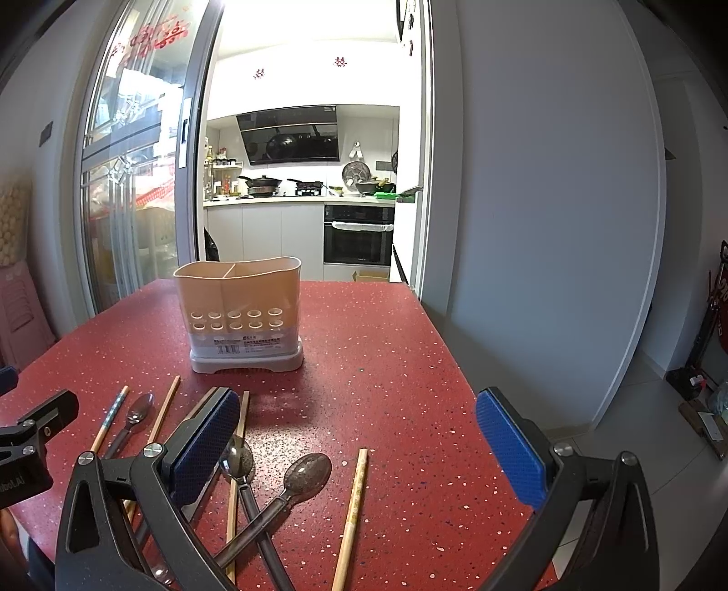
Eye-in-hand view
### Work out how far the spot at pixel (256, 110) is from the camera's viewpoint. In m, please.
approximately 1.79m

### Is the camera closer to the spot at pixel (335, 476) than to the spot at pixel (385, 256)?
yep

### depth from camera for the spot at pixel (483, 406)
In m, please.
approximately 0.10m

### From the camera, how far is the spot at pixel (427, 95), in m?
approximately 0.44m

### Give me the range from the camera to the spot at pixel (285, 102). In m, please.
approximately 1.76m

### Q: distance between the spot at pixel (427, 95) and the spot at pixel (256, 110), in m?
approximately 2.07m

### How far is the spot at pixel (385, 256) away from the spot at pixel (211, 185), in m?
approximately 1.74m

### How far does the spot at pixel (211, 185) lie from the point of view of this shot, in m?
approximately 2.16m

